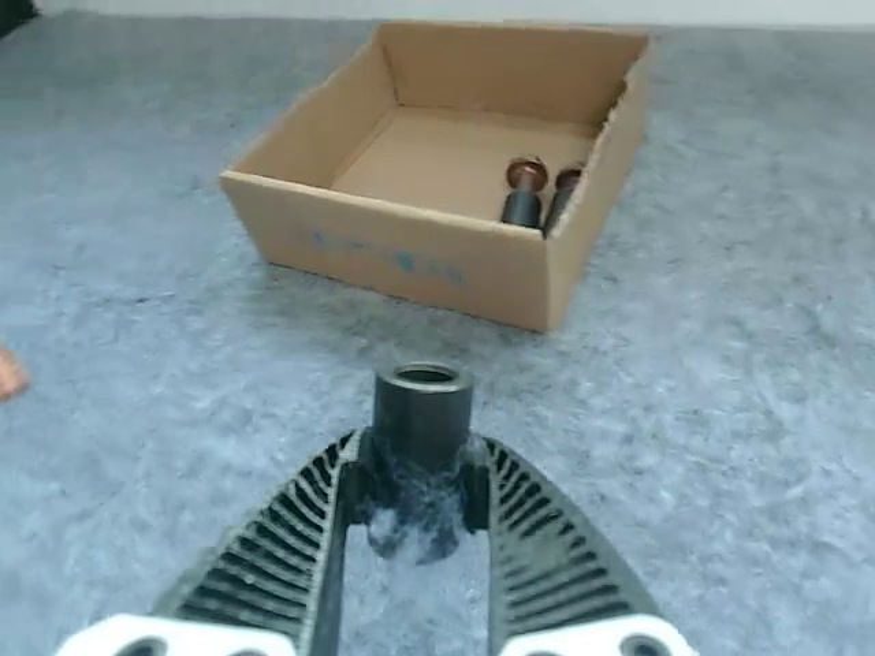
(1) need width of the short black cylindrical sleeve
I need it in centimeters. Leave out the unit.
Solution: 1.7
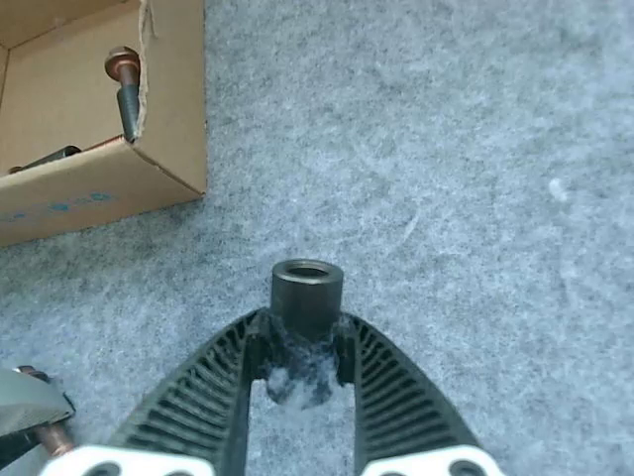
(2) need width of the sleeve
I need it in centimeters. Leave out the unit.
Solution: 1.8
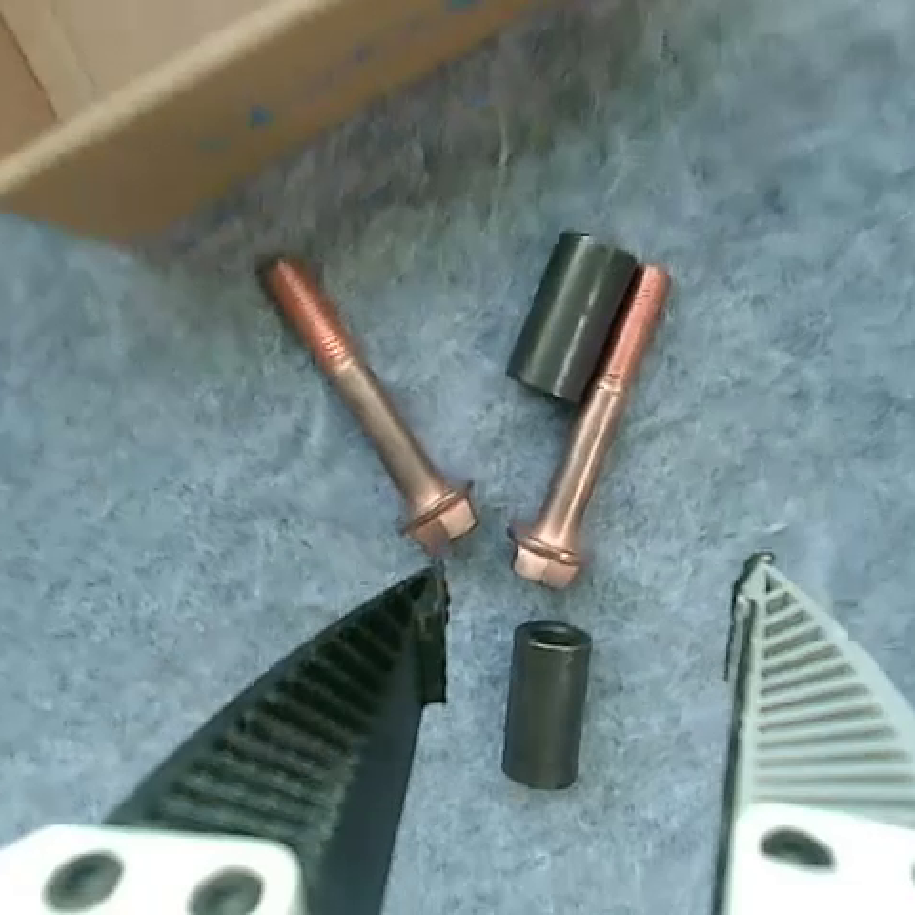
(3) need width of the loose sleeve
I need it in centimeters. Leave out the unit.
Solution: 1.7
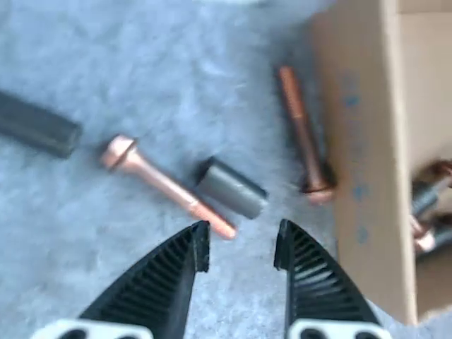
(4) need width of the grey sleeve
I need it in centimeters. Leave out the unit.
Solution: 1.7
